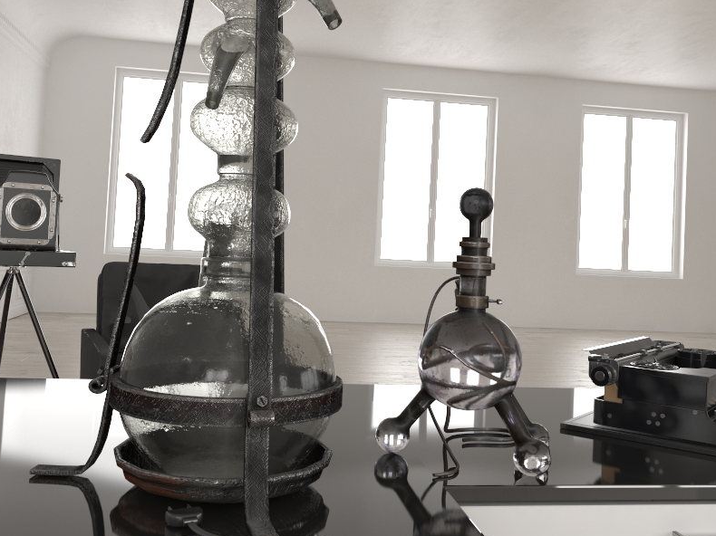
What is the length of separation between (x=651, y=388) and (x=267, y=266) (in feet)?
1.99

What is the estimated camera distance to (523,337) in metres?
10.6

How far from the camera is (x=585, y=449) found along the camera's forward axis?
100cm

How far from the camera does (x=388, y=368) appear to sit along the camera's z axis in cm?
746

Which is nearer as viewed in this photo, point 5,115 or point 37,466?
point 37,466

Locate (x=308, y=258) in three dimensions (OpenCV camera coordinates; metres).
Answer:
(-0.71, -0.14, 11.59)

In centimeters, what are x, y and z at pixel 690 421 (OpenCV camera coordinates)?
(42, 20, 103)

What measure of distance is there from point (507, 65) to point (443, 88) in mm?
1000

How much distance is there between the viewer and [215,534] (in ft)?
2.13

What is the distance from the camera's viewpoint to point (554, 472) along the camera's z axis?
0.89 metres

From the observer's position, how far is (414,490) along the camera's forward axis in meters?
0.81

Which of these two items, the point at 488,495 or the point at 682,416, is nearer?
the point at 488,495

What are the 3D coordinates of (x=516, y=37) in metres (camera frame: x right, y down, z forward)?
(1.99, -2.90, 9.85)

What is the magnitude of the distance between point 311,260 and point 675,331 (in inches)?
228

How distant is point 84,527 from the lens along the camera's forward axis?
671 millimetres

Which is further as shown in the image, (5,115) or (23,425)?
(5,115)

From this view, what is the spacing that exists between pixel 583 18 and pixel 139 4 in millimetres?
5154

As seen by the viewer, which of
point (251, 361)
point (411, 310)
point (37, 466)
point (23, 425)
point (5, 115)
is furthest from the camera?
point (411, 310)

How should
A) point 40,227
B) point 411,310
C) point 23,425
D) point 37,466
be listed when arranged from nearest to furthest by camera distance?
point 37,466
point 23,425
point 40,227
point 411,310

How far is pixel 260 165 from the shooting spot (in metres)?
0.71

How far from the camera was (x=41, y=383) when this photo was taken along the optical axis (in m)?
1.27

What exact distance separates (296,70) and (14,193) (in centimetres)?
791

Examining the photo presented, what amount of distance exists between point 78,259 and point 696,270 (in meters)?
9.26
